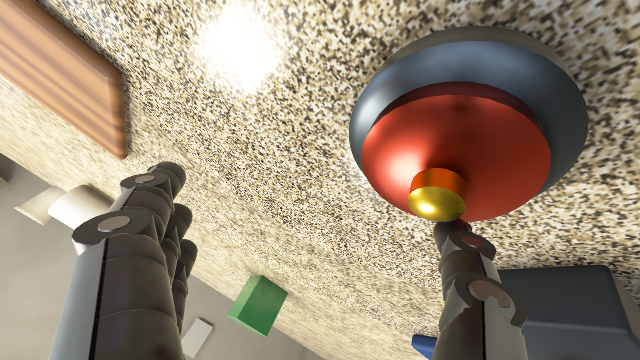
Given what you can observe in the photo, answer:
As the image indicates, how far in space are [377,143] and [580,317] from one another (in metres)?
0.196

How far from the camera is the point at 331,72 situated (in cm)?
16.4

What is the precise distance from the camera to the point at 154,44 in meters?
0.213

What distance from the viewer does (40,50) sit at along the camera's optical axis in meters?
0.262

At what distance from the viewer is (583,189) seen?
0.151m

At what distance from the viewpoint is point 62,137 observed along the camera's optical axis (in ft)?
1.650

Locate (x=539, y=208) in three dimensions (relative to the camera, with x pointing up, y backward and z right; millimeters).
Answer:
(-20, -172, 156)

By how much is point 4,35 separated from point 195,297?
2.472 meters

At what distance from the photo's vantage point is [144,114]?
0.303 meters

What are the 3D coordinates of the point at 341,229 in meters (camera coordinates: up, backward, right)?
(-0.062, -0.304, 0.027)

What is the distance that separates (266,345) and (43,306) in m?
1.775

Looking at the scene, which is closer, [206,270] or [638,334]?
[638,334]

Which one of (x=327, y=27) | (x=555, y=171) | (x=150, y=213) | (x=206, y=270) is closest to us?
(x=150, y=213)

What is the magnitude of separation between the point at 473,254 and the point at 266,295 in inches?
23.90

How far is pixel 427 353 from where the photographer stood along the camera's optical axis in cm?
43.7

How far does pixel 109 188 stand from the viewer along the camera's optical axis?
645 millimetres

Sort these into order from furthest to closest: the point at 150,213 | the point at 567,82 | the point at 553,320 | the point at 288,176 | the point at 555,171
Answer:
1. the point at 288,176
2. the point at 553,320
3. the point at 555,171
4. the point at 567,82
5. the point at 150,213

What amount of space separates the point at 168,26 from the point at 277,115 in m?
0.108

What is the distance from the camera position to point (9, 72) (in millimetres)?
337

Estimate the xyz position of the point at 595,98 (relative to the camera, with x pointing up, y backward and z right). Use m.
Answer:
(0.040, -0.119, 0.135)

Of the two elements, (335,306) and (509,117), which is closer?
(509,117)

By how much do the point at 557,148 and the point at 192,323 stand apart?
2.711 metres

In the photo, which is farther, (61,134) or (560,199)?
(61,134)
